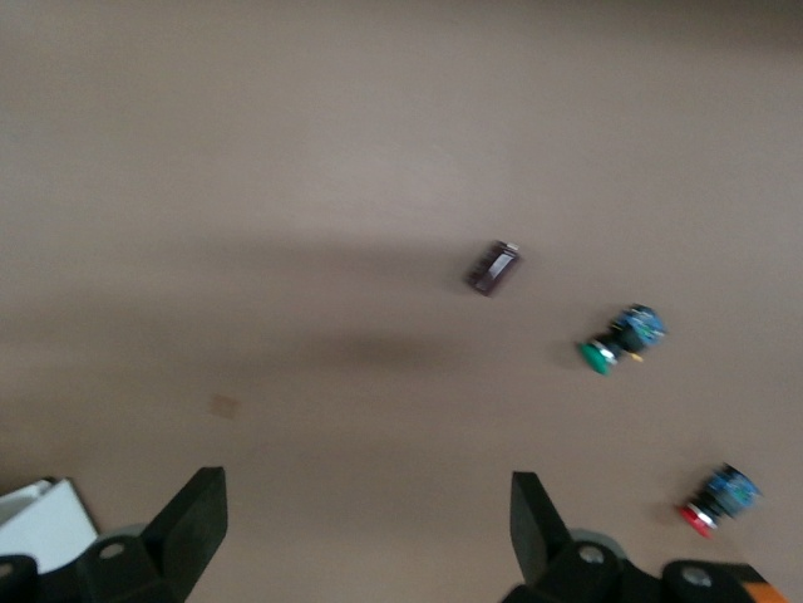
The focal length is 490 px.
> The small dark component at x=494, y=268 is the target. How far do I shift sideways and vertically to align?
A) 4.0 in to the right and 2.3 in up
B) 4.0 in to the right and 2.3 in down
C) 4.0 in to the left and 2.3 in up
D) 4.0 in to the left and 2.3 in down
A
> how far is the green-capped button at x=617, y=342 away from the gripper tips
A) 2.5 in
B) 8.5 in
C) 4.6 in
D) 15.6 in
D
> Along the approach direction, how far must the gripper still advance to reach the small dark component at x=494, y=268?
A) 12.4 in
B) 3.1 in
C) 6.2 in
A
